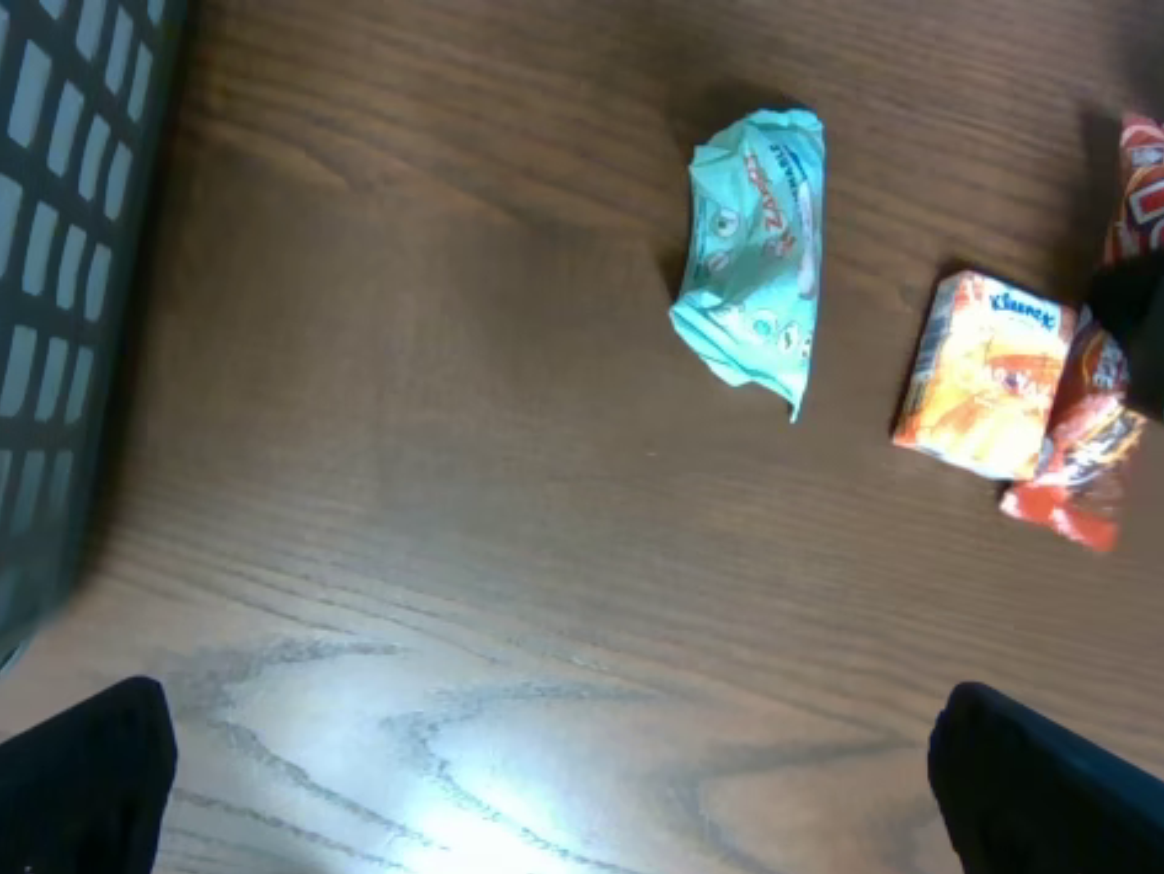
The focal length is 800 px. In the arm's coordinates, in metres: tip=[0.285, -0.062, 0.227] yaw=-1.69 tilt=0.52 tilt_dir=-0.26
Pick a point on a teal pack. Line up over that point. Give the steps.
Teal pack: at (756, 247)
Going straight down, the gripper lands at: (495, 561)
Offset right in the picture ≈ 0.097 m
Offset up in the picture ≈ 0.123 m
Picture right, in the arm's axes = (cos(yaw), sin(yaw)) = (cos(-1.69), sin(-1.69)) = (-0.119, -0.993)
Picture up, in the arm's axes = (-sin(yaw), cos(yaw)) = (0.993, -0.119)
Move = offset right × picture right + offset up × picture up = 0.097 × (-0.119, -0.993) + 0.123 × (0.993, -0.119) = (0.111, -0.111) m
New position = tip + move = (0.285, -0.062) + (0.111, -0.111) = (0.396, -0.173) m
Distance to move = √(0.111² + (-0.111)²) = 0.157 m
Lined up already (within 0.02 m)? 0.157 ≥ 0.02, so no
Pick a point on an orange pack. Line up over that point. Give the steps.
Orange pack: at (995, 375)
Going straight down, the gripper lands at: (495, 561)
Offset right in the picture ≈ 0.197 m
Offset up in the picture ≈ 0.077 m
Picture right, in the arm's axes = (cos(yaw), sin(yaw)) = (cos(-1.69), sin(-1.69)) = (-0.119, -0.993)
Picture up, in the arm's axes = (-sin(yaw), cos(yaw)) = (0.993, -0.119)
Move = offset right × picture right + offset up × picture up = 0.197 × (-0.119, -0.993) + 0.077 × (0.993, -0.119) = (0.053, -0.205) m
New position = tip + move = (0.285, -0.062) + (0.053, -0.205) = (0.338, -0.267) m
Distance to move = √(0.053² + (-0.205)²) = 0.212 m
Lined up already (within 0.02 m)? 0.212 ≥ 0.02, so no
